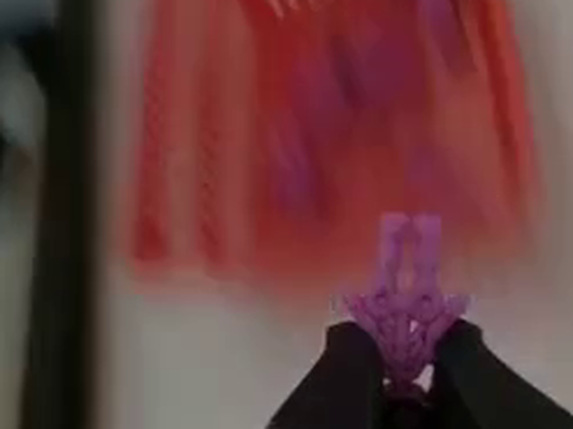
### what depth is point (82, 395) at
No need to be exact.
About 26cm from the camera.

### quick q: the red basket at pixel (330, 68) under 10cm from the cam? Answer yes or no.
No

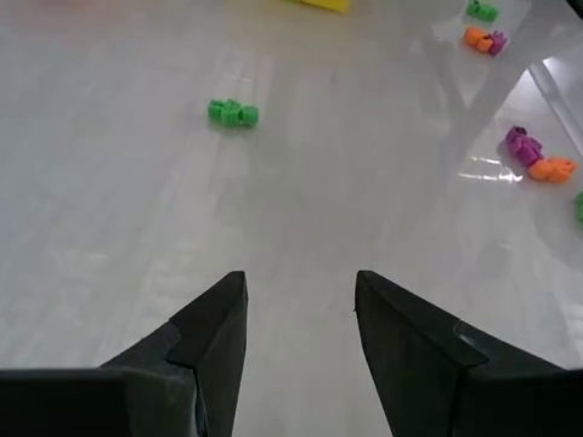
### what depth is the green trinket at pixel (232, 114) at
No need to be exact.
About 26cm from the camera.

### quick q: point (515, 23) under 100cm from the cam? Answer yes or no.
Yes

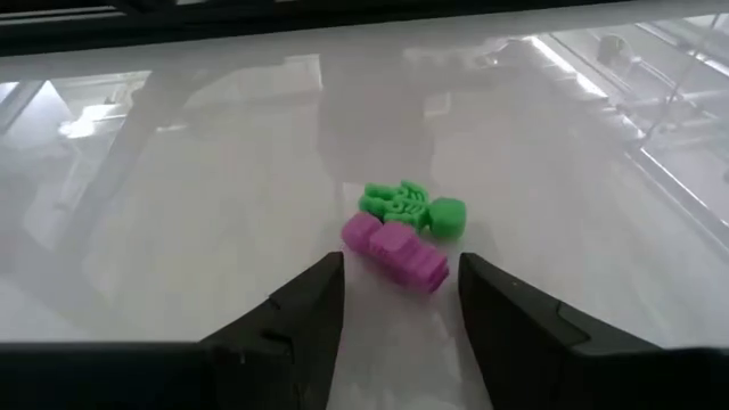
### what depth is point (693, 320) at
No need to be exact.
About 11cm from the camera.

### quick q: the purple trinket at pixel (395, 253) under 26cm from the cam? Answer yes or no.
Yes

